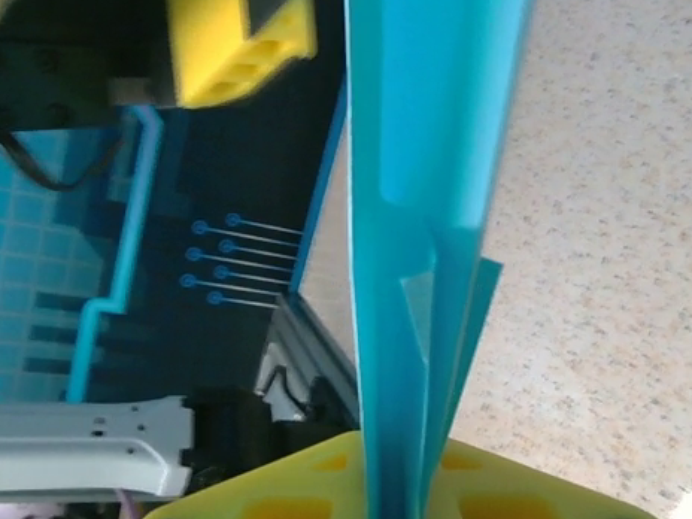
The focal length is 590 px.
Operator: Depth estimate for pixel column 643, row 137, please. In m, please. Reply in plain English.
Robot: Depth: 0.292 meters.
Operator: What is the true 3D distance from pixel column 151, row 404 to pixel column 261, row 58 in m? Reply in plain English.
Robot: About 0.381 meters.
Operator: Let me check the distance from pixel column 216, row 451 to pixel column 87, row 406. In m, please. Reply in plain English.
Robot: Somewhere around 0.103 meters.
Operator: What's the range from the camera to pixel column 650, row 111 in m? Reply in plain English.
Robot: Somewhere near 0.289 meters.
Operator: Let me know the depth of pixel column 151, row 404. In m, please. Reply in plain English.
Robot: It's roughly 0.474 meters from the lens.
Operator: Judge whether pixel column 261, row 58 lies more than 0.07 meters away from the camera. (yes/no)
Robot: Yes
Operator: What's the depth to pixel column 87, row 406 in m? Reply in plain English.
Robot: I'd say 0.454 meters.
